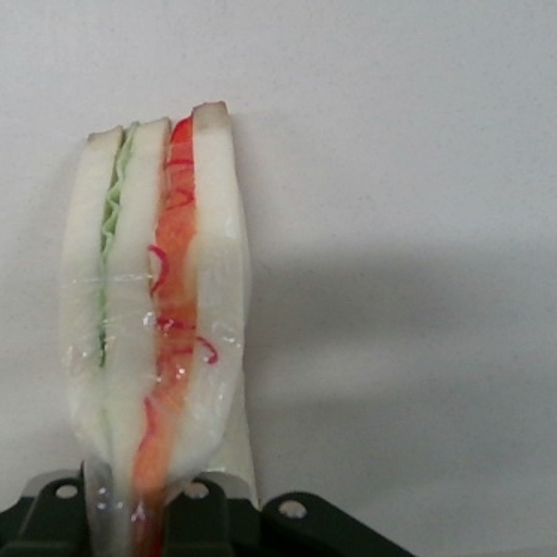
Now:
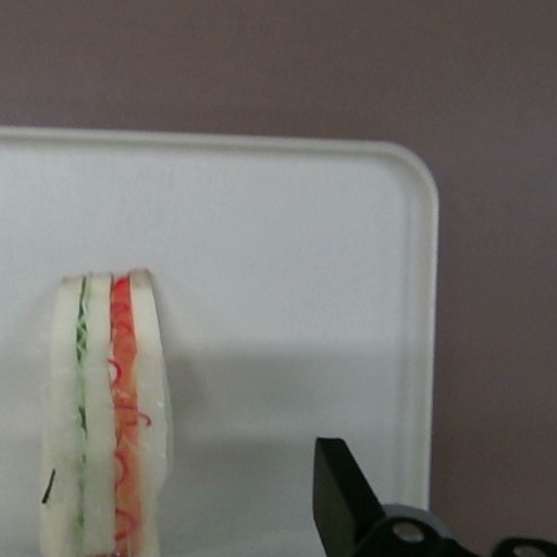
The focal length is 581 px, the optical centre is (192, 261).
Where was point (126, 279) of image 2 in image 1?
[187, 122]
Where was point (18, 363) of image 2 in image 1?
[43, 275]
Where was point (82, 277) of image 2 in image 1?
[120, 128]
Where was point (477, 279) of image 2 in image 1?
out of view
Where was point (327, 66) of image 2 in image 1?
out of view
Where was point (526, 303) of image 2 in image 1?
out of view
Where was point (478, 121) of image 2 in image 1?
out of view
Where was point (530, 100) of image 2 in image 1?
out of view
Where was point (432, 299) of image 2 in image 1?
out of view
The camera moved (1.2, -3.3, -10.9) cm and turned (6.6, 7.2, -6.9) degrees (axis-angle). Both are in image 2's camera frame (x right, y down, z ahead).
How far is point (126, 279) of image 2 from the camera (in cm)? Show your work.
In image 1: (187, 122)
Lens distortion: small
Corrected for the turn = (187, 122) rotated by (-6.6, -7.2, 6.9) degrees = (127, 186)
Shift in y = 186 - 279 = -93 px
Pixels from centre = 186 - 261 = -75 px
Depth = (focal length * move down - pixels from centre * move ahead) / shift = (581 * (-3.3) - (-75) * (-10.9)) / (-93) = (-1917.3 - 817.5) / (-93) = -2734.8 / (-93) = 29.4 cm
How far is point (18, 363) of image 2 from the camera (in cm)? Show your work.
In image 1: (43, 275)
Lens distortion: small
Corrected for the turn = (43, 275) rotated by (-6.6, -7.2, 6.9) degrees = (-44, 321)
Shift in x = -44 - 18 = -62 px
Pixels from centre = -44 - 192 = -236 px
Depth = (focal length * move right - pixels from centre * move ahead) / shift = (581 * 1.2 - (-236) * (-10.9)) / (-62) = (697.2 - 2572.4) / (-62) = -1875.2 / (-62) = 30.2 cm
